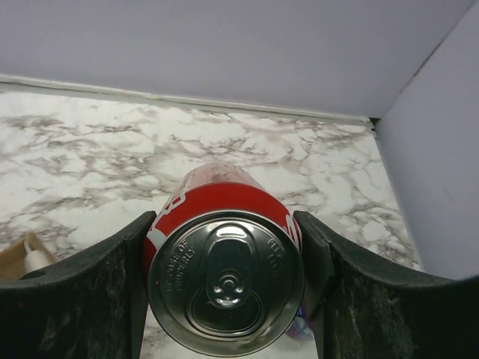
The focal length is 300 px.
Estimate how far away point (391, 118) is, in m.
0.70
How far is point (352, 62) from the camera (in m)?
0.60
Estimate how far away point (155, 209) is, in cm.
49.6
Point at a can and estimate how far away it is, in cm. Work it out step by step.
Location: (223, 263)
Endpoints: (176, 340), (272, 196)
Apparent size = sqrt((272 - 176)**2 + (340 - 196)**2) = 173 px
Actual size ~ 6.2 cm
Distance = focal length * actual size / apparent size = 300 * 6.2 / 173 = 10.8 cm
